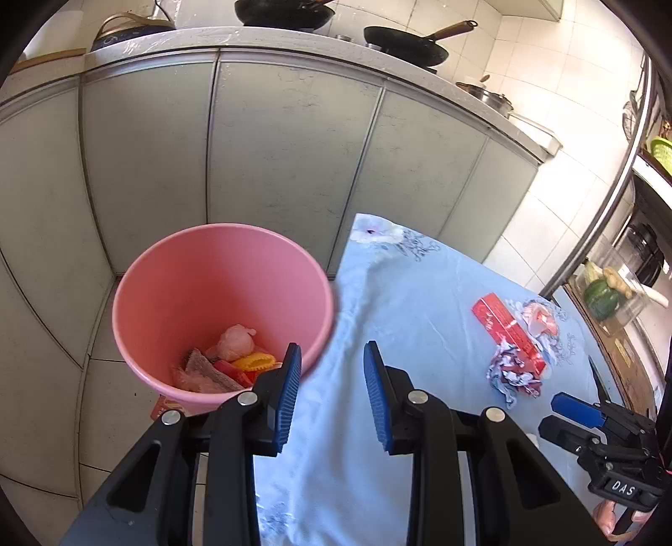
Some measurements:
The distance from the camera to the spot at pixel (170, 300) is 0.287 meters.
Along the camera's viewing axis, the spot at pixel (418, 121) is 0.562 meters out.
Judging by eye, the spot at pixel (282, 176) is 0.611 meters from the camera.
